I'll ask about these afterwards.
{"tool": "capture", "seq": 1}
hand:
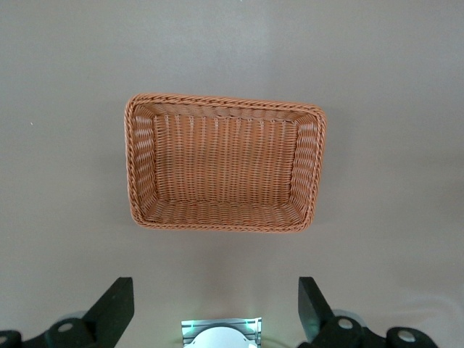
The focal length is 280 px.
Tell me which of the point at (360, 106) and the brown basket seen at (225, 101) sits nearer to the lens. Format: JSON {"answer": "brown basket seen at (225, 101)"}
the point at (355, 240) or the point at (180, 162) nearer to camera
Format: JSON {"answer": "point at (180, 162)"}
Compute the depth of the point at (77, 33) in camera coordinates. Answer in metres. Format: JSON {"answer_m": 0.475}
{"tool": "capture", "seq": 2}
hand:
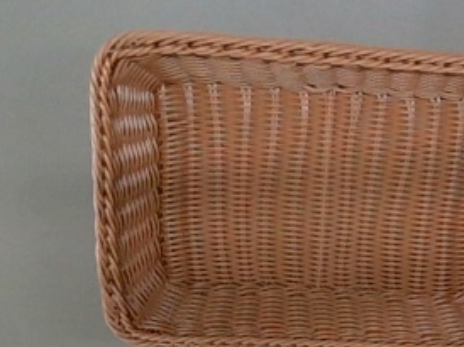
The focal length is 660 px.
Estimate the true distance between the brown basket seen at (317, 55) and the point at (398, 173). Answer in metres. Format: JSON {"answer_m": 0.133}
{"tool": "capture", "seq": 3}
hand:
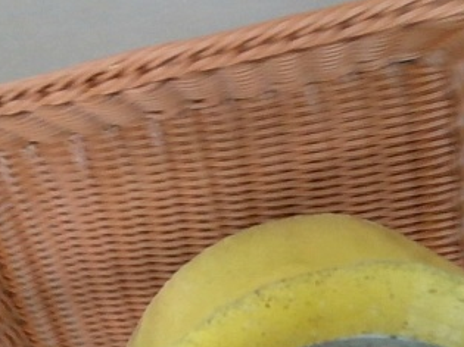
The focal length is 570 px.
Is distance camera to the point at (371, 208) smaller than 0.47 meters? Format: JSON {"answer": true}
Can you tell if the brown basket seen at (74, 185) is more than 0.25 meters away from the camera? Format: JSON {"answer": true}
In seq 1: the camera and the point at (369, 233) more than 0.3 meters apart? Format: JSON {"answer": true}
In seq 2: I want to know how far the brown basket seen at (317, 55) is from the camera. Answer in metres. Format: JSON {"answer_m": 0.474}
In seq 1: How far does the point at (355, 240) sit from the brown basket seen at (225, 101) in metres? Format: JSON {"answer_m": 0.428}
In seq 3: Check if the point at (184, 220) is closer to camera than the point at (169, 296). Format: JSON {"answer": false}
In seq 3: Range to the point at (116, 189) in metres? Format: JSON {"answer_m": 0.326}
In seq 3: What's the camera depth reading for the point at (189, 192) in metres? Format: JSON {"answer_m": 0.327}
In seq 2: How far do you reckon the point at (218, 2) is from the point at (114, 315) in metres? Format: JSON {"answer_m": 0.258}
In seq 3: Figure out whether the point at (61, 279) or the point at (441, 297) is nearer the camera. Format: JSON {"answer": "point at (441, 297)"}
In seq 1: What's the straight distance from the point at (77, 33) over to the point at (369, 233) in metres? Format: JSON {"answer_m": 0.701}
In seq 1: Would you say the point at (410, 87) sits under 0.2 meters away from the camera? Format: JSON {"answer": false}
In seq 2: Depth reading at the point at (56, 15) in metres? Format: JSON {"answer_m": 0.545}
